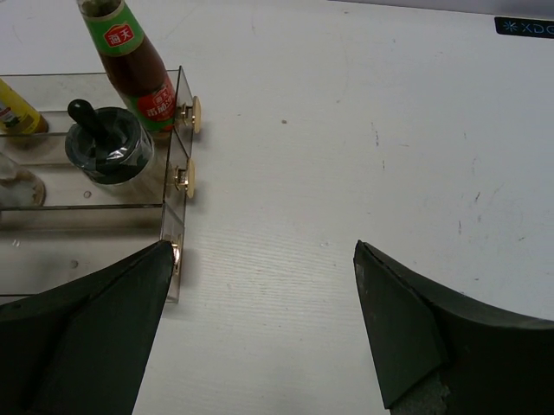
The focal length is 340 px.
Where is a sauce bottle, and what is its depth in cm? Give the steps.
Pixel: (133, 65)
Opposite edges: (106, 71), (156, 50)
Size in pixels = √((156 - 106)² + (71 - 50)²) = 54 px
Actual size ≈ 4.7 cm
Distance = focal length · actual size / size in pixels = 340 · 4.7 / 54 = 29.6 cm
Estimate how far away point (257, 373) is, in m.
0.306
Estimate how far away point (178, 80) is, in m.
0.347
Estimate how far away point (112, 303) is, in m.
0.096
